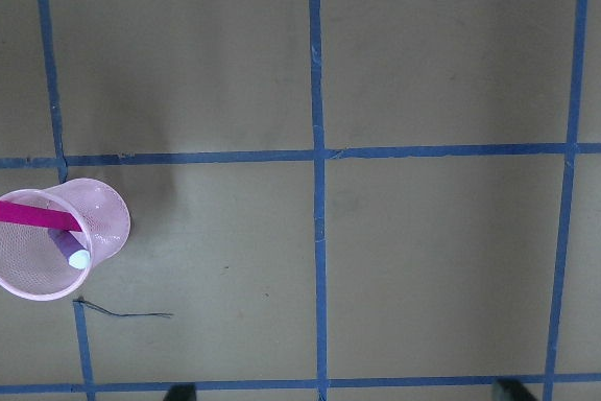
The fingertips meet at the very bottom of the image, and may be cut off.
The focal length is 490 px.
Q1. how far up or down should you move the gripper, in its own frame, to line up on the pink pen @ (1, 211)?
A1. 4 cm up.

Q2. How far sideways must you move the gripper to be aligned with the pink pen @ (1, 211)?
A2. 24 cm left.

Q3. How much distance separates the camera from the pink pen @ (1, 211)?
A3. Around 36 cm.

